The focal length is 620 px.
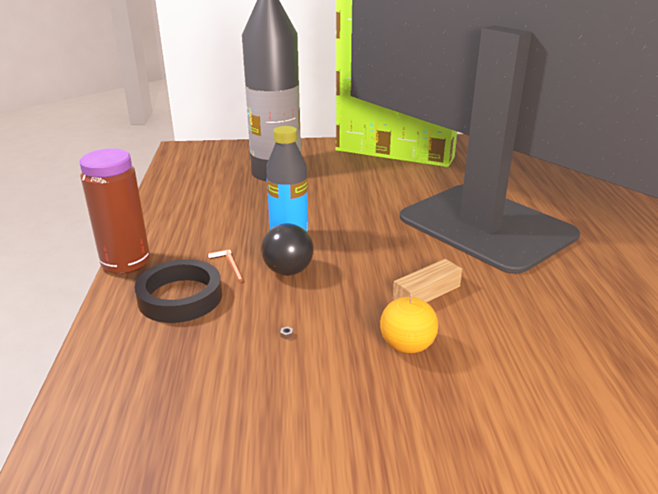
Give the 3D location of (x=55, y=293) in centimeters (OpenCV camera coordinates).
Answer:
(-87.6, 14.9, 197.3)

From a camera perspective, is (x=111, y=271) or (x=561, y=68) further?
(x=111, y=271)

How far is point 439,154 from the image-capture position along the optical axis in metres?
1.090

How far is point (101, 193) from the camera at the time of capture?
734mm

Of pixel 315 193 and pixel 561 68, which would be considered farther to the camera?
pixel 315 193

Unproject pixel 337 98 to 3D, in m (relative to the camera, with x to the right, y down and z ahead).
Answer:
(0.016, -0.268, 1.115)

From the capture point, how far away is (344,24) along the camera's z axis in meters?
1.045

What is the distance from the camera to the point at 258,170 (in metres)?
1.043

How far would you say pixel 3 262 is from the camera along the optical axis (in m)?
2.138

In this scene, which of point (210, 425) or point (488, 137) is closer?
point (210, 425)

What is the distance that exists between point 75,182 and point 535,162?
2.187m

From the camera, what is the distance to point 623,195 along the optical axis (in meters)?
0.994

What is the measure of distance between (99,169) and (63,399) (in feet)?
0.877

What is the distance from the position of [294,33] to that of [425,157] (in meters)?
0.321

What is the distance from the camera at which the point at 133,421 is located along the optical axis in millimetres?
580

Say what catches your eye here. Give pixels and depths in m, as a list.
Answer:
- bottle (287, 180): 0.801 m
- jar (114, 210): 0.747 m
- block (428, 281): 0.734 m

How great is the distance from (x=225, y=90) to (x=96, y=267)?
1.023 meters

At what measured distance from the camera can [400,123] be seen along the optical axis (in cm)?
109.0
